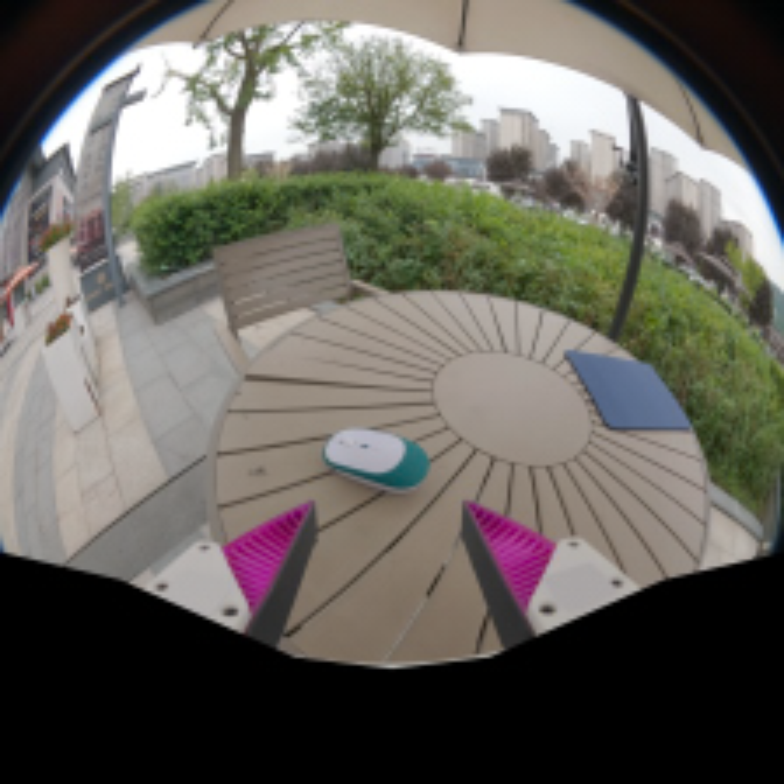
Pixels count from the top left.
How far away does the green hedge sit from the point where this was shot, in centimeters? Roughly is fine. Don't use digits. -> Two hundred eighteen centimetres
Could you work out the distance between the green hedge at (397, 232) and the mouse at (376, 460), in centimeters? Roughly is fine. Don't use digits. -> Two hundred thirty-one centimetres
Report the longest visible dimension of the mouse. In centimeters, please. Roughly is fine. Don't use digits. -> Ten centimetres
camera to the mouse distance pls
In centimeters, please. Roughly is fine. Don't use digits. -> Twenty-eight centimetres
